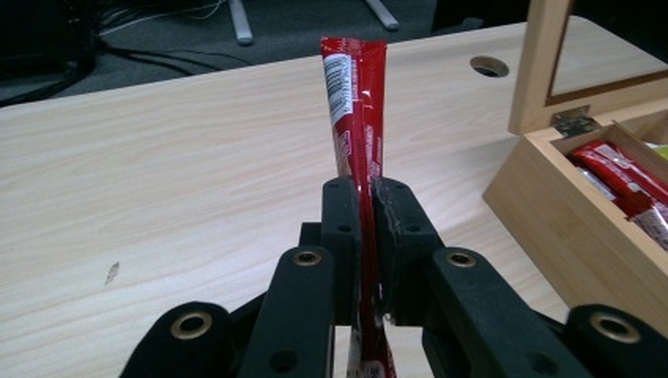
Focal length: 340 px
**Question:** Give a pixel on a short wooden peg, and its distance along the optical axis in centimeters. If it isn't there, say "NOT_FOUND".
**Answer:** NOT_FOUND

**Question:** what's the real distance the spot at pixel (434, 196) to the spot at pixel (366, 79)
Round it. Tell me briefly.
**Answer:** Close to 20 cm.

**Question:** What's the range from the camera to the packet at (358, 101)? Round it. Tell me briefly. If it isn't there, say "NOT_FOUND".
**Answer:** 11 cm.

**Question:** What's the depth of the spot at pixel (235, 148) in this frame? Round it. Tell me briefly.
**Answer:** Somewhere near 32 cm.

